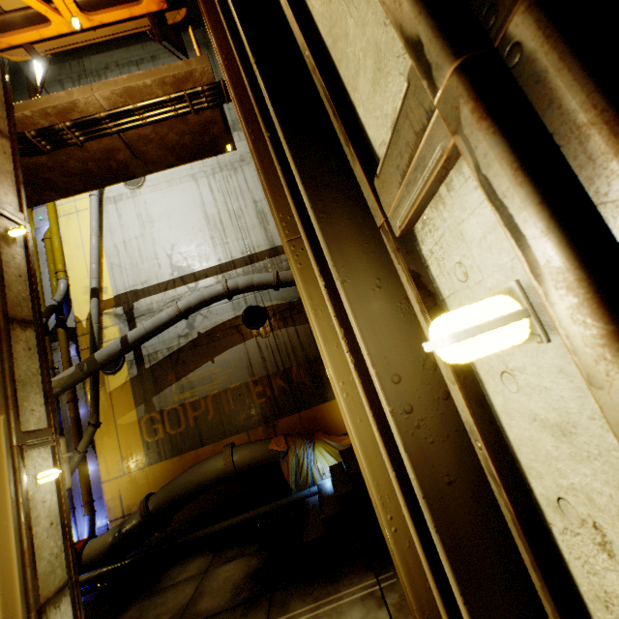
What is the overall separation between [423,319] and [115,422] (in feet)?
36.0

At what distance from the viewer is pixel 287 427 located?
9312mm

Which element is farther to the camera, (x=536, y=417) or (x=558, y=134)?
(x=536, y=417)

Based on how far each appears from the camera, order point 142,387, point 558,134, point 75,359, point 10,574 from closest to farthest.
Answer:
point 558,134 → point 10,574 → point 142,387 → point 75,359

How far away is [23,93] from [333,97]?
58.5ft

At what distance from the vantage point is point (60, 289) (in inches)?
391

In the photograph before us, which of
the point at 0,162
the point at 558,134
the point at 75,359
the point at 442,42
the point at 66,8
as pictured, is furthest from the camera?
the point at 75,359

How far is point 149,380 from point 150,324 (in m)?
2.02

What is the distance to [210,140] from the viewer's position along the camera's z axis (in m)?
6.72

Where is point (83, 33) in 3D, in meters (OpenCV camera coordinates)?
(-3.35, -4.10, 4.60)

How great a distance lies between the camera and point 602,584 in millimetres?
662

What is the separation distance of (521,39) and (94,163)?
26.1 ft

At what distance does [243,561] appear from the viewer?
5.74 m

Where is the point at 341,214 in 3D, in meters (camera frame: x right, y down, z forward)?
(0.13, -0.37, 1.20)

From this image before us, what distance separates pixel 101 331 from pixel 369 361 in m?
11.3

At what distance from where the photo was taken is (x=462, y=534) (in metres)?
0.94

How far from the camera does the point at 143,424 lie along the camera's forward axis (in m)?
9.33

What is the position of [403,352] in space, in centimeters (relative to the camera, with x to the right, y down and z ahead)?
(33, 15, 107)

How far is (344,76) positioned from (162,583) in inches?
331

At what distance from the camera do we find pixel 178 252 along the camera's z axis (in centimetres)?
1067

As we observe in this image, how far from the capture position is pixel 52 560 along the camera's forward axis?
10.6 feet

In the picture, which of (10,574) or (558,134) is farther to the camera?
(10,574)

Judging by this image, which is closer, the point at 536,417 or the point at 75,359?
the point at 536,417
